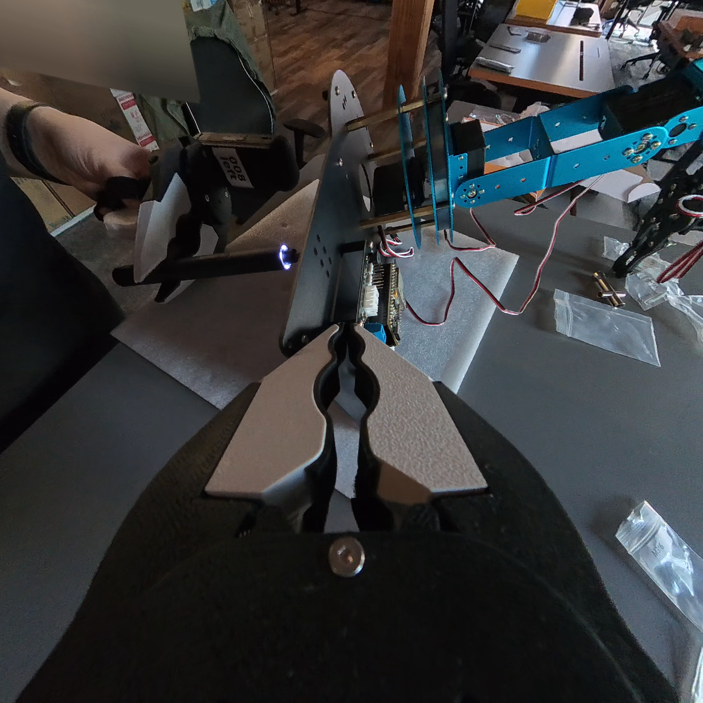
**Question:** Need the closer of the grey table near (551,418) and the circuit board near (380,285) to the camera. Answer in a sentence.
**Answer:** Measured from the camera, the closer of the grey table near (551,418) and the circuit board near (380,285) is the circuit board.

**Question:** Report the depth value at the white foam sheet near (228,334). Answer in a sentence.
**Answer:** The white foam sheet near (228,334) has a depth from the camera of 0.260 m.

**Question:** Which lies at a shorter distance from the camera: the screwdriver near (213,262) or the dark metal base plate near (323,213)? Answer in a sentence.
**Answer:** Of the two, the screwdriver near (213,262) and the dark metal base plate near (323,213), the one nearest the camera is the dark metal base plate.

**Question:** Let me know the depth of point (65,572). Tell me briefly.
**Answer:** Point (65,572) has a depth from the camera of 0.169 m.

